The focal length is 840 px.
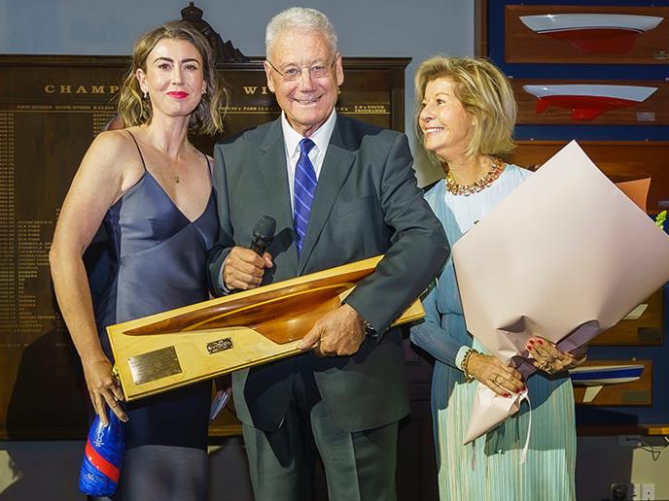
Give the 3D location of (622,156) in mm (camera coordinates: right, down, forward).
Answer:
(1467, -477, 4275)

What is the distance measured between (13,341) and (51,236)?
56 centimetres

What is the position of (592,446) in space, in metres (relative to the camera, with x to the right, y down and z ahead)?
(1.36, 1.03, 4.44)

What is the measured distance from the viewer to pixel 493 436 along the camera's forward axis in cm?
214

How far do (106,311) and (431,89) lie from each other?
1032mm

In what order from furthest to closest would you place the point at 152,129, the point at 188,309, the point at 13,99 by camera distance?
the point at 13,99, the point at 152,129, the point at 188,309

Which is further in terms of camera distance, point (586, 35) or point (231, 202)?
point (586, 35)

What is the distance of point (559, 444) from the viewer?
2143 mm

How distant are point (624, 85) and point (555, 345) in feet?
8.73

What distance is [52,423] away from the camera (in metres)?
4.24

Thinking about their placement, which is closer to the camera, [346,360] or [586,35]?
[346,360]

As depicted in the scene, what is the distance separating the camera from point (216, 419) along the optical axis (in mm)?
4221

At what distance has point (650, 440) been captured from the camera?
445 cm

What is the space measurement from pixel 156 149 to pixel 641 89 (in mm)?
2924

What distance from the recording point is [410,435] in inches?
149

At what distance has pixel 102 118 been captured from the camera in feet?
14.0

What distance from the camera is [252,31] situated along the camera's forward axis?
14.3 ft

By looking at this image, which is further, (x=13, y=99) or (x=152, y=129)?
(x=13, y=99)

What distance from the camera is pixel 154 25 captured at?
4.31 metres

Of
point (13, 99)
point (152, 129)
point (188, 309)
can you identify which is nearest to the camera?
point (188, 309)

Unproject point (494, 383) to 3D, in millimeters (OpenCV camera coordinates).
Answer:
(385, 320, 2023)

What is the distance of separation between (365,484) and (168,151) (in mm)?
998

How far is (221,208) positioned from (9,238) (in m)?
2.65
